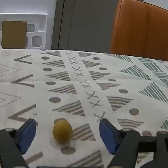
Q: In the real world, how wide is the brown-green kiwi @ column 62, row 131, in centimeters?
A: Approximately 2.4 centimeters
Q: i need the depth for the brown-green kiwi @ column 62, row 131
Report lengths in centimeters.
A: Approximately 19.3 centimeters
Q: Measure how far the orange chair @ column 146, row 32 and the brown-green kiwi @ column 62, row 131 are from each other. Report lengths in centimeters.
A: Approximately 69.9 centimeters
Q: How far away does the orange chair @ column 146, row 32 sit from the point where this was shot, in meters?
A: Approximately 0.701 meters
